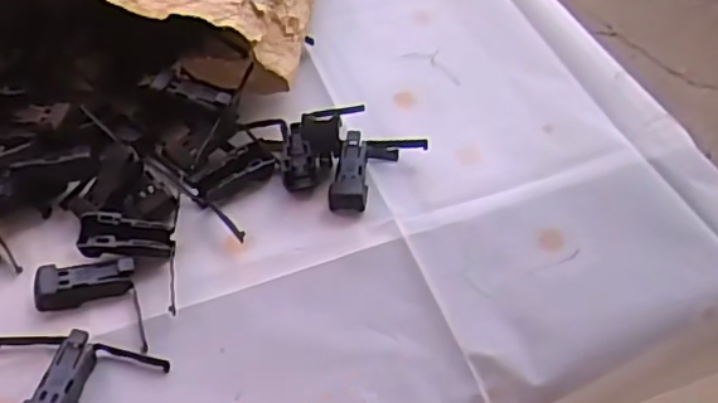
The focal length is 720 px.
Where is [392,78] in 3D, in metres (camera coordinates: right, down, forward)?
(0.022, -0.082, 0.481)

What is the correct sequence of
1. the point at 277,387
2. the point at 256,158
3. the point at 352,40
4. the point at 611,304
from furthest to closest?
the point at 352,40 → the point at 256,158 → the point at 611,304 → the point at 277,387

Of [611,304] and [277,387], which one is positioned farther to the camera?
[611,304]

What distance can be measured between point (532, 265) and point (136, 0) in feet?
0.868

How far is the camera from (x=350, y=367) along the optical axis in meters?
0.348

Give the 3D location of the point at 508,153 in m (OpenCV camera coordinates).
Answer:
(0.092, -0.030, 0.441)

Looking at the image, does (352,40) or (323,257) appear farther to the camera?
(352,40)

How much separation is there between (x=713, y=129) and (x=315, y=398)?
49.87 inches

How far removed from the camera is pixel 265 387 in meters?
0.340

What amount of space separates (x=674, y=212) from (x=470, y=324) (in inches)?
5.56

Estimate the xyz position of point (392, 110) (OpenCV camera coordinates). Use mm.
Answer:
(22, -59, 462)

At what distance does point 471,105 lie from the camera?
1.532 feet

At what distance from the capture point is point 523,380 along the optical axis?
35.0cm

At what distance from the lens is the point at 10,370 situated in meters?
0.340

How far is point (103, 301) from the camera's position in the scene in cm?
36.6

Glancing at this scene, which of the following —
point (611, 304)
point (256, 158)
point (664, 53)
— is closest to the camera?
point (611, 304)

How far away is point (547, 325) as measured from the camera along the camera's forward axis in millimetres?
370

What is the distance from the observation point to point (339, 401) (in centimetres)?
33.6

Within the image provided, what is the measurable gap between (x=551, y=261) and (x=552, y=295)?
0.022 metres

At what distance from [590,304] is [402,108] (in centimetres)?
17.2

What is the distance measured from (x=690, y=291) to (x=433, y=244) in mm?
135

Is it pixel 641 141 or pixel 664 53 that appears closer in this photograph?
pixel 641 141

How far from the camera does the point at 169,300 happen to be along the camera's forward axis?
1.193ft
